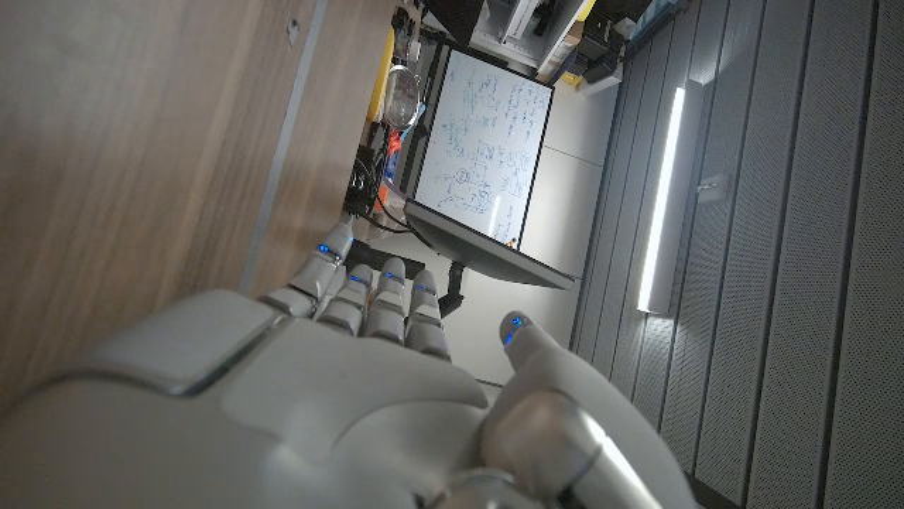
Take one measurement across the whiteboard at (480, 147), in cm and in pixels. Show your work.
Real size ≈ 73.9 cm
Opposite edges: (431, 135), (535, 161)
Size in the image = sqrt((535 - 431)^2 + (161 - 135)^2) = 107 px
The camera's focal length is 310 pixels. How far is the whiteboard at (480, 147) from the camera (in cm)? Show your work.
Distance = focal length * real size / size in the image = 310 * 73.9 / 107 = 214.1 cm
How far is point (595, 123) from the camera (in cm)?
250.3
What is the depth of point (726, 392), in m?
1.29
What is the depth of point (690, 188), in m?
1.69
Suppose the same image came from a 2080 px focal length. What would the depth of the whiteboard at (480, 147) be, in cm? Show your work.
Distance = focal length * real size / size in the image = 2080 * 73.9 / 107 = 1436.6 cm
